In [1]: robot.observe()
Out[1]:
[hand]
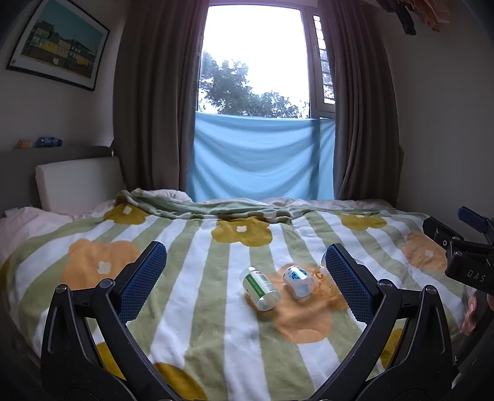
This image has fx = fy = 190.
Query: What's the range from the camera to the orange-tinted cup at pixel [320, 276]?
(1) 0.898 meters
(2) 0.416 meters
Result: (2) 0.416 meters
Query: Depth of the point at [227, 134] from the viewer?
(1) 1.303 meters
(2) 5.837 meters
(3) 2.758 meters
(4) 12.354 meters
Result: (1) 1.303 meters
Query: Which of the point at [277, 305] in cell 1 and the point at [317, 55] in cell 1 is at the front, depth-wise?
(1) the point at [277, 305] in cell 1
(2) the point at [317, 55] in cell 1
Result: (1) the point at [277, 305] in cell 1
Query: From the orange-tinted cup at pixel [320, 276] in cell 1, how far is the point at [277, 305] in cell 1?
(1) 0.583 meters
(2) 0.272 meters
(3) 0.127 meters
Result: (3) 0.127 meters
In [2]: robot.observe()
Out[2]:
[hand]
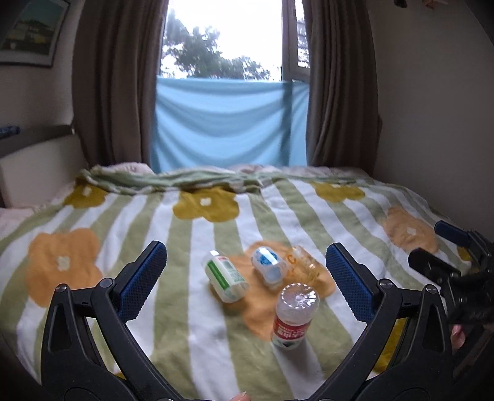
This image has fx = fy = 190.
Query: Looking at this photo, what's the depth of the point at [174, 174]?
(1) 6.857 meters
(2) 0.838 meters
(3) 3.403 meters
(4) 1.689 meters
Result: (2) 0.838 meters
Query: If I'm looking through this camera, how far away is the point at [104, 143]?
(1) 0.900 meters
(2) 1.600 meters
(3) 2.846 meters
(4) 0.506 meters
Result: (1) 0.900 meters
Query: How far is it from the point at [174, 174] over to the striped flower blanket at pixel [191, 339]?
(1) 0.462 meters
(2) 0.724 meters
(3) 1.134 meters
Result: (2) 0.724 meters
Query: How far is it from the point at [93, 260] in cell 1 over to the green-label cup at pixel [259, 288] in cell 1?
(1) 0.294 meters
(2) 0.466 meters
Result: (2) 0.466 meters
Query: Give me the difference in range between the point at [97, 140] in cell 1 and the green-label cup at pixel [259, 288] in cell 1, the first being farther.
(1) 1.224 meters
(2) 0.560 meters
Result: (2) 0.560 meters
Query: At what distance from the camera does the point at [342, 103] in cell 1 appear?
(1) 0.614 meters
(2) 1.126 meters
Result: (2) 1.126 meters
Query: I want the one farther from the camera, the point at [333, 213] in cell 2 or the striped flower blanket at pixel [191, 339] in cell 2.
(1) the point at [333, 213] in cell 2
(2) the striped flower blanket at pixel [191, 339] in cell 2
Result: (1) the point at [333, 213] in cell 2
